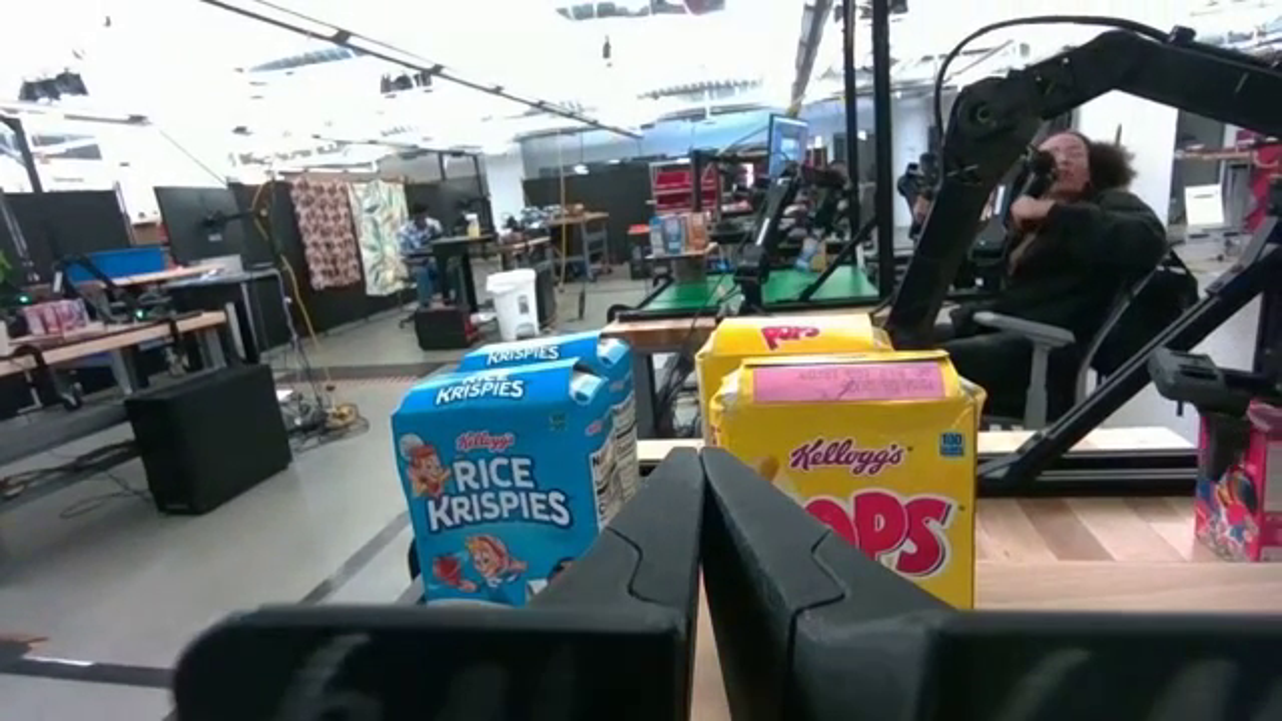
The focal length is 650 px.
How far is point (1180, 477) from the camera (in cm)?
62.6
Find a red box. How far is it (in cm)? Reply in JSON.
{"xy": [1238, 497], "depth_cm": 48.6}
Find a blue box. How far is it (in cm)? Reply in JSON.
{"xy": [501, 431], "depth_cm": 23.1}
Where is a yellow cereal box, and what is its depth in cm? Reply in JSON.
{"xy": [852, 427], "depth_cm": 19.5}
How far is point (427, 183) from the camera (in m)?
5.474
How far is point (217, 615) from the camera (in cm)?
224.8
